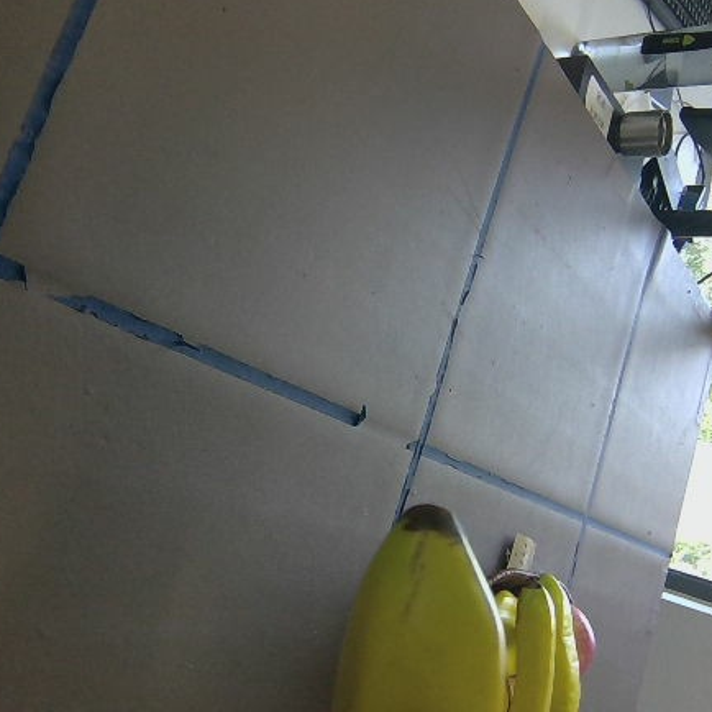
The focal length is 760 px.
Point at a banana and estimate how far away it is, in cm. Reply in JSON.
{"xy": [425, 634], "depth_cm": 17.1}
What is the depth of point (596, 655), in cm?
101.8
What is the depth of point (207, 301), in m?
0.447
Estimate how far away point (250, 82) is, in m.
0.453
